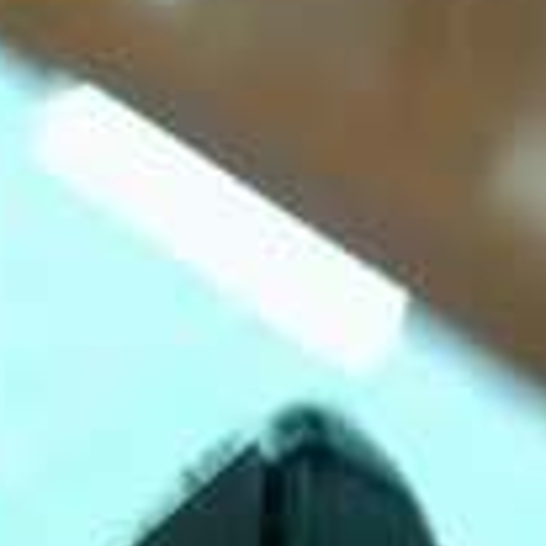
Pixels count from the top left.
- How far is point (331,474) from me, looking through this camera?
- 18 centimeters.
- How far is point (368,543) from me, looking through this camera?
- 15 centimeters.
- How far is point (241,479) from me, looking through this camera?
- 18 centimeters.
